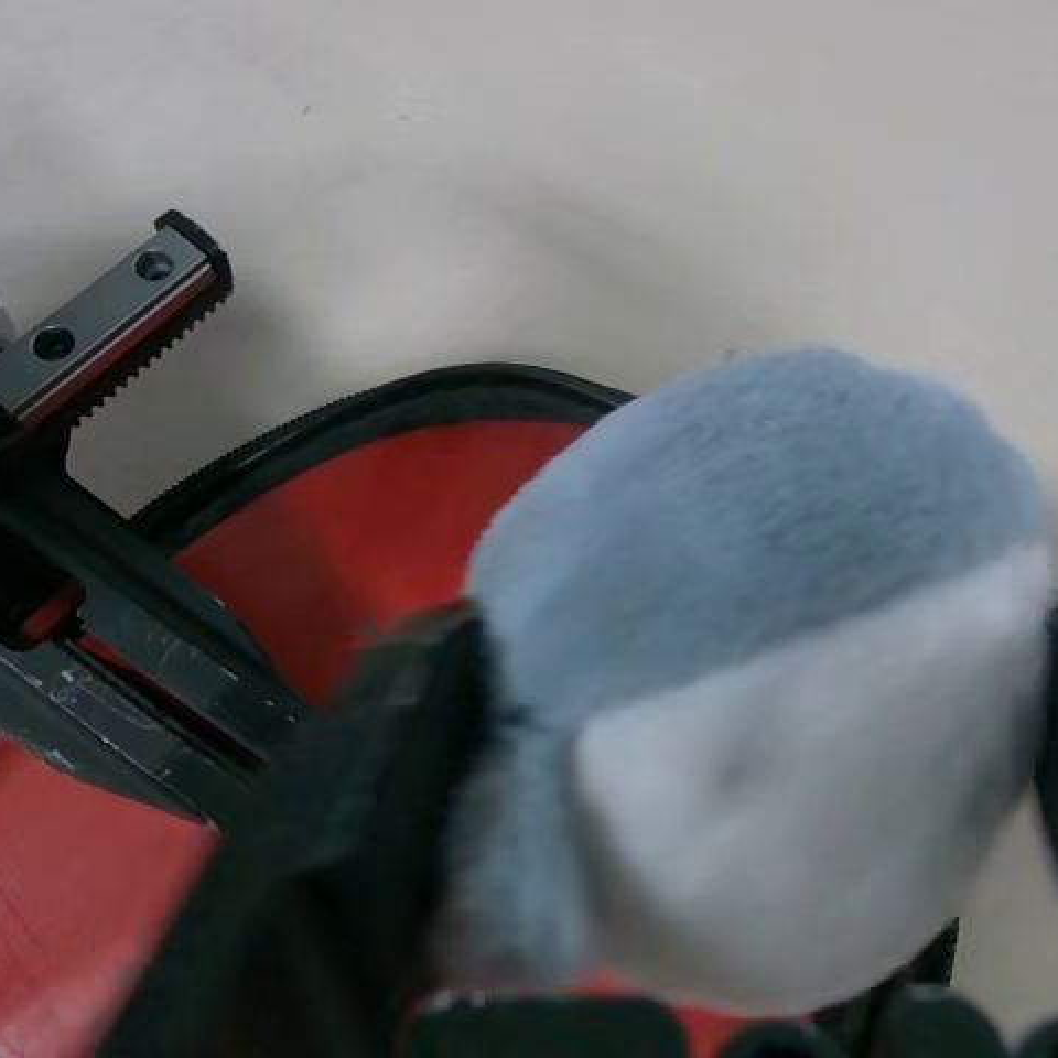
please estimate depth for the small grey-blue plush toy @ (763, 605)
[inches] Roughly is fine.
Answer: Approx. 3 inches.
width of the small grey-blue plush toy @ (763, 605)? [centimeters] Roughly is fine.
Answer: Approx. 5 centimeters.
